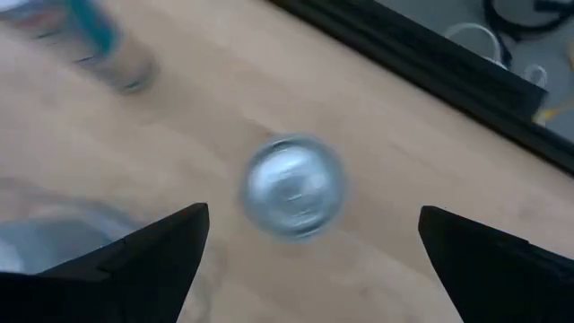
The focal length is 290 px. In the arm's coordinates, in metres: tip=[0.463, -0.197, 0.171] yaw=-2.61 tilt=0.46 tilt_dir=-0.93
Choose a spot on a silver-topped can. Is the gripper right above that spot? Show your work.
Silver-topped can: pixel (293, 187)
Going straight down, the gripper lands at: (313, 205)
Gap right in the picture ≈ -0.011 m
Gap up in the picture ≈ 0.010 m
Picture right, in the arm's axes = (cos(yaw), sin(yaw)) = (cos(-2.61), sin(-2.61)) = (-0.862, -0.507)
Picture up, in the arm's axes = (-sin(yaw), cos(yaw)) = (0.507, -0.862)
Move = gap right · picture right + gap up · picture up = -0.011 · (-0.862, -0.507) + 0.010 · (0.507, -0.862) = (0.015, -0.003) m
Target = tip + move = (0.463, -0.197) + (0.015, -0.003) = (0.478, -0.200) m
Distance to move = √(0.015² + (-0.003)²) = 0.015 m
Lined up (within 0.02 m)? 0.015 < 0.02, so yes
